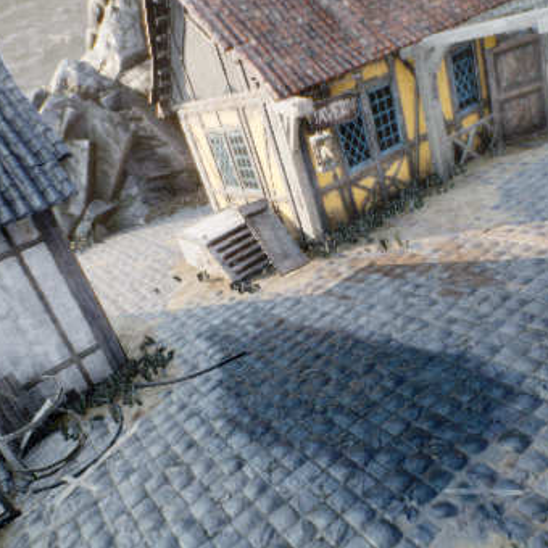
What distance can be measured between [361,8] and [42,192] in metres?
7.28

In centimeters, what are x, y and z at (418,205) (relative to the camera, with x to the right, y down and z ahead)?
(283, -135, 1024)

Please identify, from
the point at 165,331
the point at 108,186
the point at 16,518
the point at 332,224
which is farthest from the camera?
the point at 108,186

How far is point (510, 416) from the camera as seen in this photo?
506 cm

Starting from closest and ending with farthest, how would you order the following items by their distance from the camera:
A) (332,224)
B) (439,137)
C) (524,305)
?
1. (524,305)
2. (332,224)
3. (439,137)

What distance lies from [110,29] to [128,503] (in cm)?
1514

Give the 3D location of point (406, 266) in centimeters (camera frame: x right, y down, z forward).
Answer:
(213, -12, 836)

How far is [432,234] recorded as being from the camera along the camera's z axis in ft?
29.9

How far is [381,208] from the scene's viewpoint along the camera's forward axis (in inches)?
419

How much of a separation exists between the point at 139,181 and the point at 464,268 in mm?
11693

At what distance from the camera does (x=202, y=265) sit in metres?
10.8

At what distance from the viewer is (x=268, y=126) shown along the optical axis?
9260mm

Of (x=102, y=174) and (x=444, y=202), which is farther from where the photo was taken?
(x=102, y=174)

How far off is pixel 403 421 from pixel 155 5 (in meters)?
8.94

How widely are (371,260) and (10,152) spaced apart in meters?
5.74

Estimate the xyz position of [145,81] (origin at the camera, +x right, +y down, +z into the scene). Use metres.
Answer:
(-3.97, -5.95, 15.91)

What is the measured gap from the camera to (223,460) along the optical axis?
569 centimetres

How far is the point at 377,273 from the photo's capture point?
8.47 m

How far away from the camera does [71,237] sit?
16.2 m

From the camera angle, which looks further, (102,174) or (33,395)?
(102,174)

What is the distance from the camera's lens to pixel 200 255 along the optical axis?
417 inches

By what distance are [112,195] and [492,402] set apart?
13.7 metres
